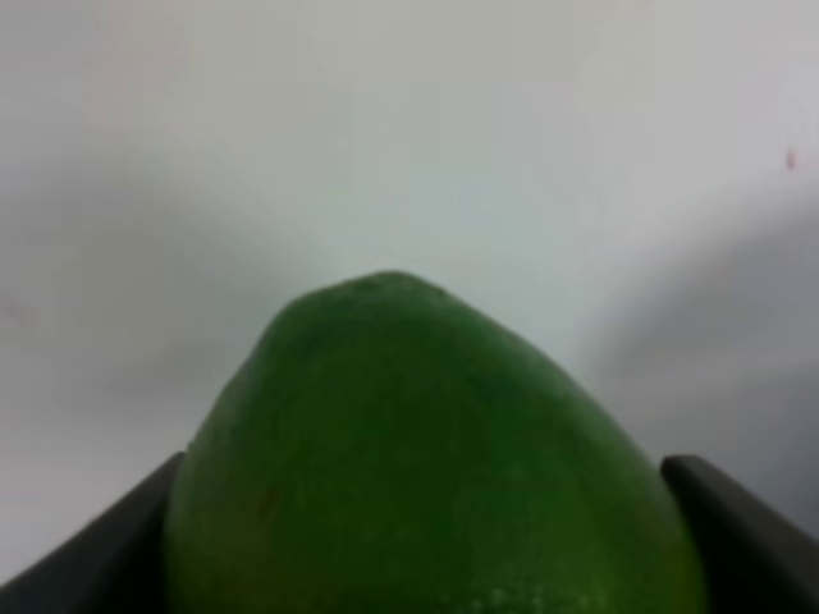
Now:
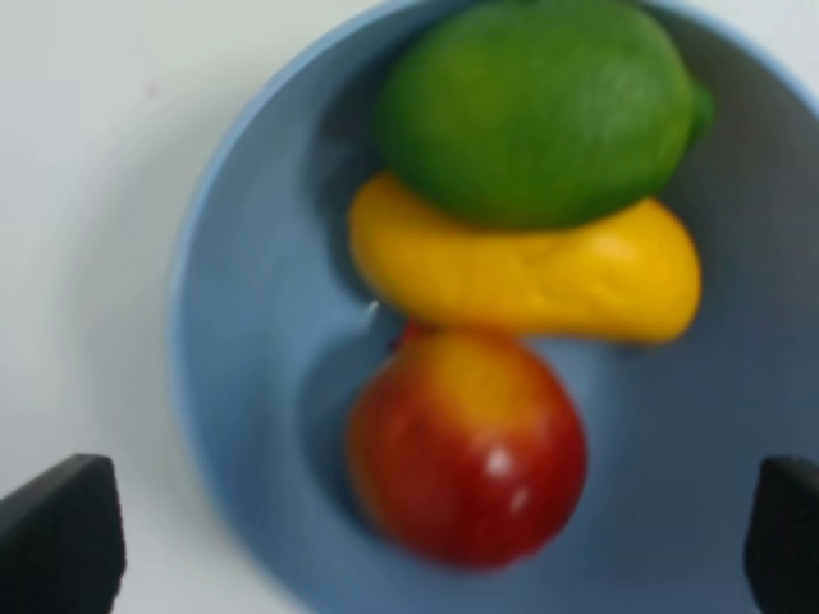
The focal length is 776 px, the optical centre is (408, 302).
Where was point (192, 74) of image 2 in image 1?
out of view
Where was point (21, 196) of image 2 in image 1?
[643, 225]
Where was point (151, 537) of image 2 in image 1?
out of view
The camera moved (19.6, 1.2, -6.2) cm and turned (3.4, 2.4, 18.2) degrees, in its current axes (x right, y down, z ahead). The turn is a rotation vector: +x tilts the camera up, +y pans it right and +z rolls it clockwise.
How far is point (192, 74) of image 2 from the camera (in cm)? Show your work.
Match in image 1: out of view, so can't triangulate
Depth by eye ≈ 29.7 cm
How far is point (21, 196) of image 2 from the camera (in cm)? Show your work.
Match in image 1: (643, 225)
Lens distortion: small
Without the rotation = (643, 225) rotated by (-3.4, -2.4, -18.2) degrees = (579, 208)
Disparity in x = 579 - 21 = 558 px
Pixels from centre = 579 - 408 = 171 px
Depth = (focal length × move right - pixels from centre × move ahead) / disparity = (776 × 19.6 - 171 × (-6.2)) / 558 = (15209.6 - (-1060.2)) / 558 = 16269.8 / 558 = 29.2 cm
